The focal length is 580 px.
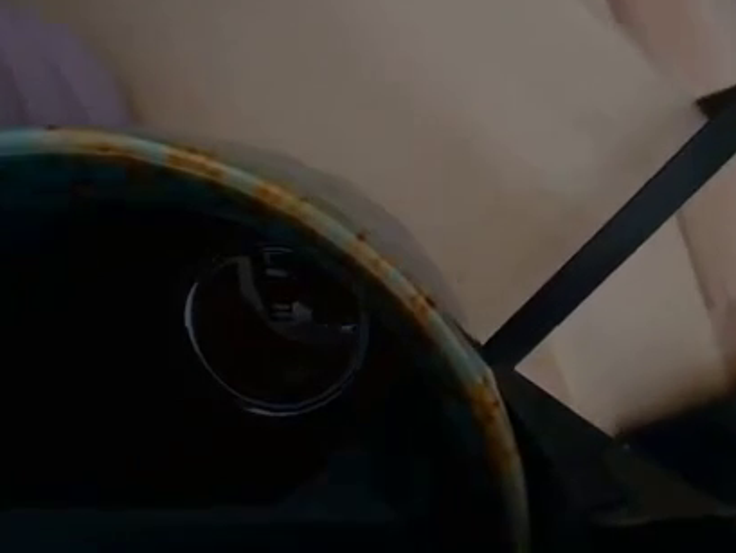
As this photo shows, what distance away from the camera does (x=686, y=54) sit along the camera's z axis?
306mm

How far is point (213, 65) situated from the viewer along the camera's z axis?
0.190m

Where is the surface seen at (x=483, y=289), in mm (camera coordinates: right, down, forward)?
(38, 4, 191)

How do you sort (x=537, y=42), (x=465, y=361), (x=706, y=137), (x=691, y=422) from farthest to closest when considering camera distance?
(x=691, y=422) > (x=537, y=42) > (x=706, y=137) > (x=465, y=361)

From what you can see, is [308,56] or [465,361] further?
[308,56]

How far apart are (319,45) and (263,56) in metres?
0.018

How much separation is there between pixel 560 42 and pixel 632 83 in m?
0.026

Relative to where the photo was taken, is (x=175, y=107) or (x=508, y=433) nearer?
(x=508, y=433)

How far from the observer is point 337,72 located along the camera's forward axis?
187mm

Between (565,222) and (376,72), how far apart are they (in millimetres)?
77

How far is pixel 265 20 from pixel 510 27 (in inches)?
3.00

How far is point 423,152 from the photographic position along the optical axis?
0.614 feet

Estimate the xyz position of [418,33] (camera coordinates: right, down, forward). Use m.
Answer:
(0.016, -0.075, 0.182)

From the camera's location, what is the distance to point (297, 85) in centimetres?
18.9

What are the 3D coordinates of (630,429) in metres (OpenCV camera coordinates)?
(0.160, 0.093, 0.339)

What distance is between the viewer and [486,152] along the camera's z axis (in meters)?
0.185

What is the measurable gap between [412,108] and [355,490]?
0.146 m

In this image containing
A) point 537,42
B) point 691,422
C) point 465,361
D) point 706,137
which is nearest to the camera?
point 465,361

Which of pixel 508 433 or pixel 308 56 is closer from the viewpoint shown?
pixel 508 433

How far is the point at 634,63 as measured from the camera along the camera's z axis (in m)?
0.177

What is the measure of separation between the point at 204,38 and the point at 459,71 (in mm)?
81

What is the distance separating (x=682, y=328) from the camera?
32.8 cm

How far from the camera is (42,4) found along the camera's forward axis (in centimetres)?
19.3
